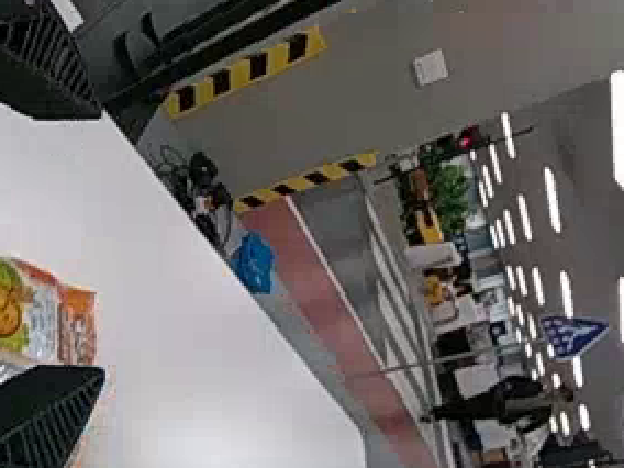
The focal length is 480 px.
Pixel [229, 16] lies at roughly 1.97 m from the camera.
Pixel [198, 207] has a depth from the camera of 2.12 m.
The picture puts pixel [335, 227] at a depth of 4.81 m.
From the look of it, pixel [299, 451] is 0.85 m from the camera.
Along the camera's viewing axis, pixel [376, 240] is 6.97 m out.
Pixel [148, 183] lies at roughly 0.62 m from the camera.
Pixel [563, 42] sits 2.02 m from the camera.
